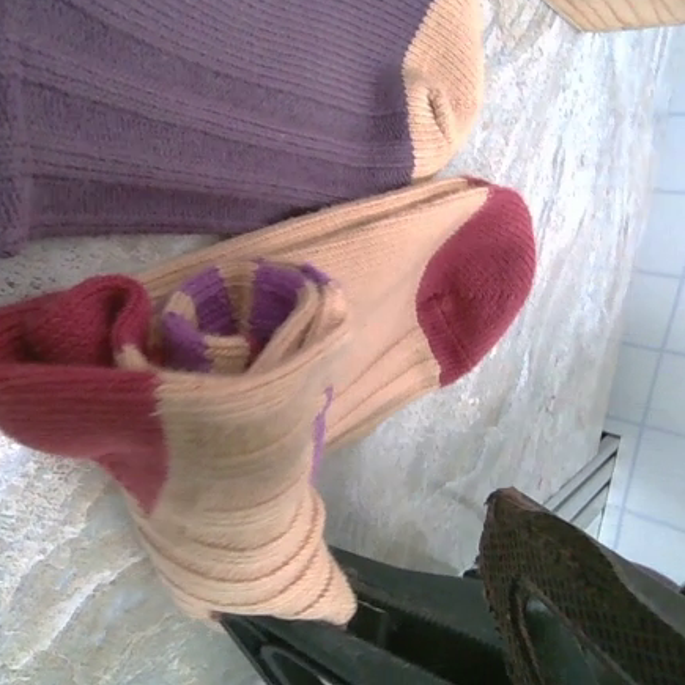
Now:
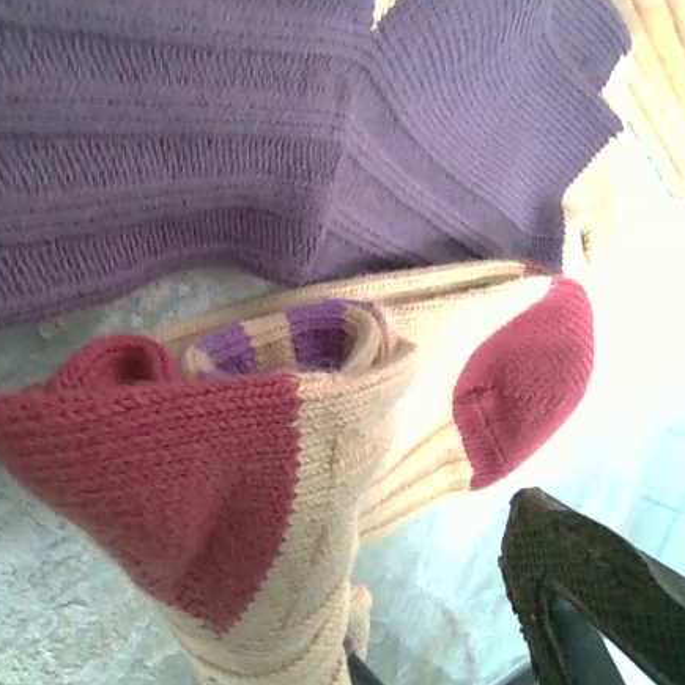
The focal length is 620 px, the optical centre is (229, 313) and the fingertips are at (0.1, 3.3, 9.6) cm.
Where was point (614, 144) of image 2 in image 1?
out of view
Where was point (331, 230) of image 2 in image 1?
[53, 175]
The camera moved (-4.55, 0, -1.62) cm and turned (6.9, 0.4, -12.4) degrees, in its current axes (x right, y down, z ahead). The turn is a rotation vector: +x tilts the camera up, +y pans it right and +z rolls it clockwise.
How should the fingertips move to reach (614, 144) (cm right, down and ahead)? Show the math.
Match in image 1: out of view, so can't triangulate
Depth ≈ 18.5 cm
Right of the camera ≈ 11.7 cm
Down from the camera ≈ -5.1 cm
Offset = (right, down, depth) − fingertips = (11.7, -5.1, 18.5) − (0.1, 3.3, 9.6) = (11.6, -8.4, 8.9) cm
Would the fingertips close on that exact spot? no
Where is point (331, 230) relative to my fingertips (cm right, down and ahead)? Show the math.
Match in image 1: (53, 175)
Lens distortion: small
With the camera's turn undone = (53, 175) rotated by (-6.9, -0.4, 12.4) degrees = (77, 217)
Shift in x = 77 − 331 = -254 px
Pixels from centre = 77 − 229 = -152 px
Depth = (focal length × move right − pixels from centre × move ahead) ÷ shift = (620 × (-4.55) − (-152) × (-1.62)) ÷ (-254) = (-2821 − 246.24) ÷ (-254) = -3067.24 ÷ (-254) = 12.1 cm
Right of the camera = (x − centre x) × depth ÷ focal length = (331 − 229) × 12.1 ÷ 620 = 2.0 cm
Down from the camera = (y − centre y) × depth ÷ focal length = (230 − 313) × 12.1 ÷ 620 = -1.6 cm
Offset = (right, down, depth) − fingertips = (2.0, -1.6, 12.1) − (0.1, 3.3, 9.6) = (1.9, -4.9, 2.5) cm
Would the fingertips close on that exact spot? no
